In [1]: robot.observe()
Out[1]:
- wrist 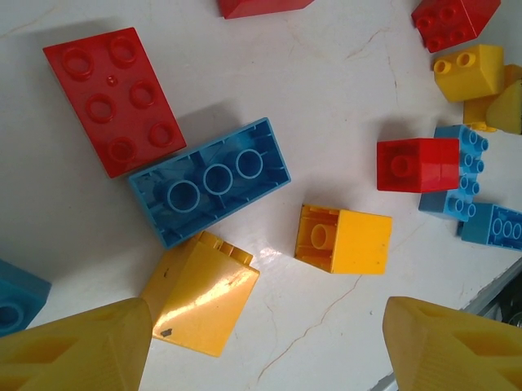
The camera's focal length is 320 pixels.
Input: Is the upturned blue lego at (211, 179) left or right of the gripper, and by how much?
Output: 23 millimetres left, roughly.
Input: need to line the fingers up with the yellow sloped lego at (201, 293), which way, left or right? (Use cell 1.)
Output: Left, as far as I can tell.
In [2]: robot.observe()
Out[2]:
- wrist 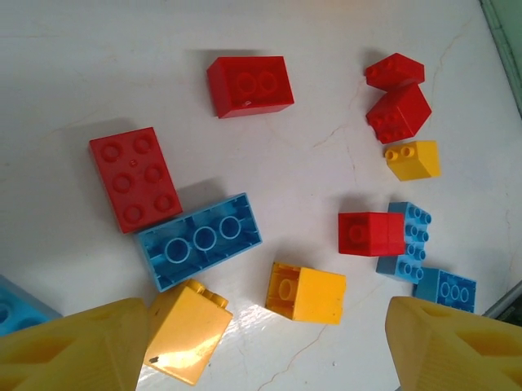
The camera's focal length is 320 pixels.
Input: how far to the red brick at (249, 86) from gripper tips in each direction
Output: 10 millimetres left, 47 millimetres up and 136 millimetres forward in the hand's frame.
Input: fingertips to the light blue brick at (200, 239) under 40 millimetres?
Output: no
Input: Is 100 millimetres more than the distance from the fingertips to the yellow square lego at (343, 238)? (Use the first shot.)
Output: yes
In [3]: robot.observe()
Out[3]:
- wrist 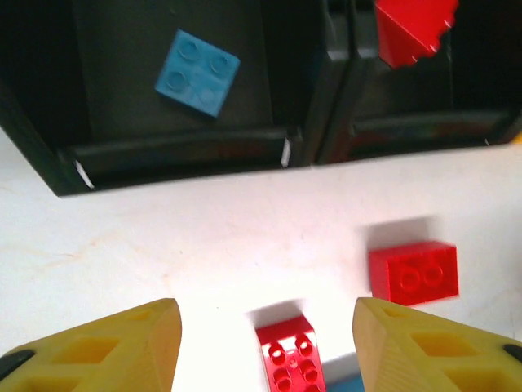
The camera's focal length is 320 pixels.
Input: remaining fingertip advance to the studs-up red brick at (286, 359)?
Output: About 49 millimetres, forward only.
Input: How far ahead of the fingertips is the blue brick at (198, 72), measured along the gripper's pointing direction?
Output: 97 millimetres more.
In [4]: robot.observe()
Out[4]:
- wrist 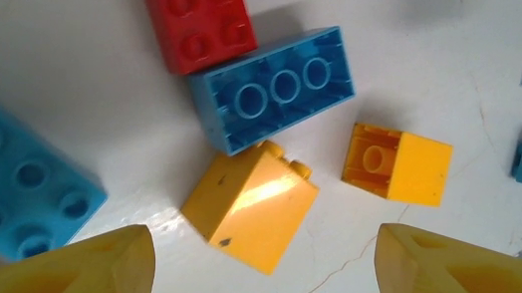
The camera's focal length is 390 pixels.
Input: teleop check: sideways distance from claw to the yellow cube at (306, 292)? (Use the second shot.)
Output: Approximately 25 millimetres right.
